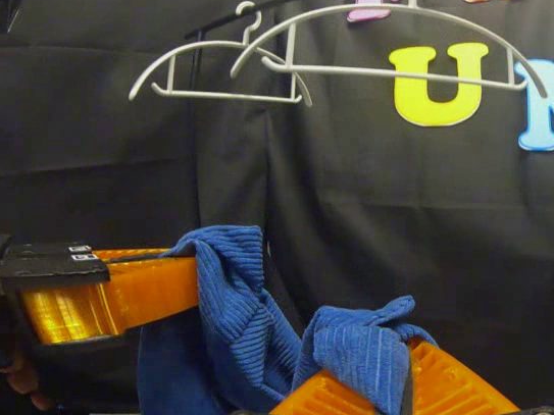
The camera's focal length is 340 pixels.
**Question:** Can you estimate how far the spot at pixel [419, 266] is from the spot at pixel [532, 96], in cm?
**Answer:** around 66.8 cm

**Question:** Tell me how far it is between the spot at pixel [486, 305] and the spot at pixel [372, 13]. Use cm.
**Answer:** around 121.6 cm

**Question:** How much distance separates the camera from the spot at pixel [518, 29], in cm?
**Answer:** around 66.6 cm

**Question:** Let me check the distance from the spot at pixel [289, 300] to the spot at pixel [518, 29]. Use cm.
**Answer:** around 134.8 cm

**Question:** So how far away from us is the spot at pixel [321, 26] in this picture, in cm?
**Answer:** around 112.7 cm

**Question:** Going by depth from the camera, is the spot at pixel [486, 305] the nearer one relative to the spot at pixel [289, 300]?
**Answer:** yep

